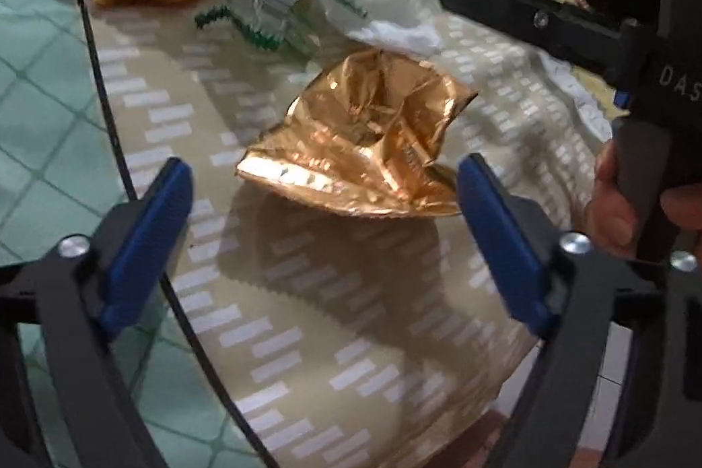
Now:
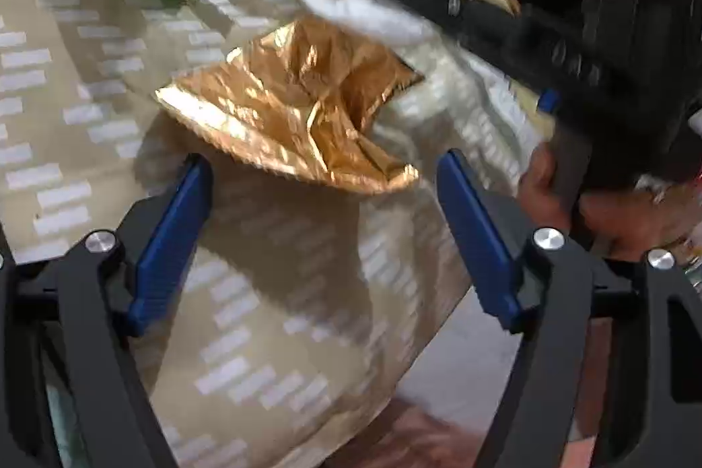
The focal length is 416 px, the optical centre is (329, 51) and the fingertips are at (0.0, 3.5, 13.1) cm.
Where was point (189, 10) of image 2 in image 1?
[314, 64]
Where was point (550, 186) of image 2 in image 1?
[614, 184]
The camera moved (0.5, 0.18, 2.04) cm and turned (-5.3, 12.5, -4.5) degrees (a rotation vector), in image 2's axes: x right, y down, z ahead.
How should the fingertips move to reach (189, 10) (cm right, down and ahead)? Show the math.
In image 1: (314, 64)
Lens distortion: too large to triangulate
Depth by eye ≈ 13.8 cm
Right of the camera ≈ -4.9 cm
Down from the camera ≈ -1.4 cm
From the fingertips = (right, down, depth) - fingertips = (-4.9, -1.4, 13.8) - (0.0, 3.5, 13.1) = (-4.9, -4.9, 0.7) cm
Is that point where the fingertips would close? no
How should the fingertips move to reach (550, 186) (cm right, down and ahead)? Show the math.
In image 1: (614, 184)
Lens distortion: too large to triangulate
Depth by eye ≈ 17.1 cm
Right of the camera ≈ 10.6 cm
Down from the camera ≈ 6.4 cm
From the fingertips = (right, down, depth) - fingertips = (10.6, 6.4, 17.1) - (0.0, 3.5, 13.1) = (10.6, 2.9, 4.0) cm
Is that point where the fingertips would close? no
